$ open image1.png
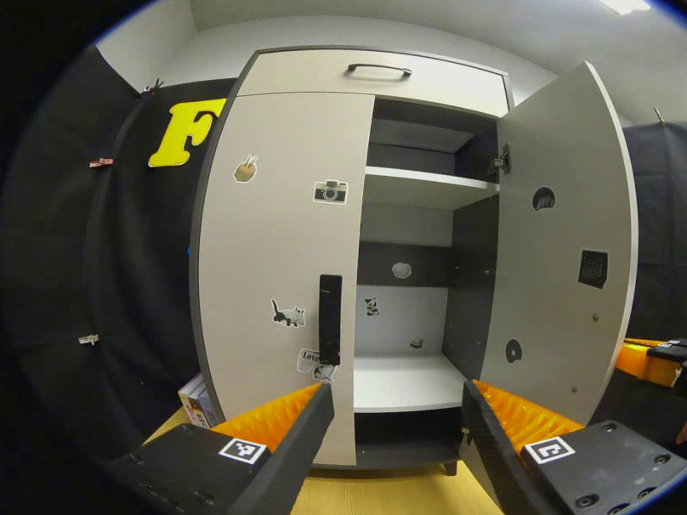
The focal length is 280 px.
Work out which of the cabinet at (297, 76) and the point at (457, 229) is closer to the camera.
The cabinet at (297, 76).
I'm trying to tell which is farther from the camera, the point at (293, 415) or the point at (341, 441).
The point at (341, 441).
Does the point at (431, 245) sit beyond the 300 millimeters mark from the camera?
Yes.
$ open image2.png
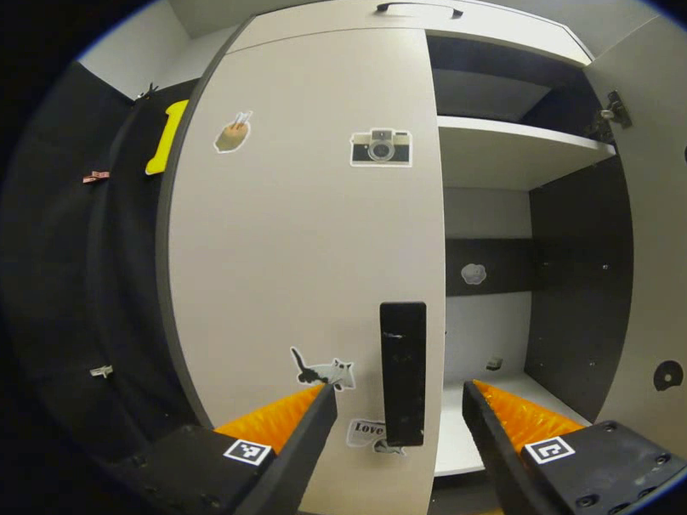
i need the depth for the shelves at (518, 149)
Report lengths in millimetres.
247 millimeters.
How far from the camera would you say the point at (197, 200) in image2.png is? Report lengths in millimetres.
223 millimeters.
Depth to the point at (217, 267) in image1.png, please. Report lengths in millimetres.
391 millimeters.
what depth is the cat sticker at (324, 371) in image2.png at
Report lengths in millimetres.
211 millimeters.
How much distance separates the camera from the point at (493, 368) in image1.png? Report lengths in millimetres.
364 millimeters.
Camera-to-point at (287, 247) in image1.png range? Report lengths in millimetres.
390 millimeters.
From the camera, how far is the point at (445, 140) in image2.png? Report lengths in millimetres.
256 millimeters.
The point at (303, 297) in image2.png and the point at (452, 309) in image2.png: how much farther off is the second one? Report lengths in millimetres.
289 millimeters.
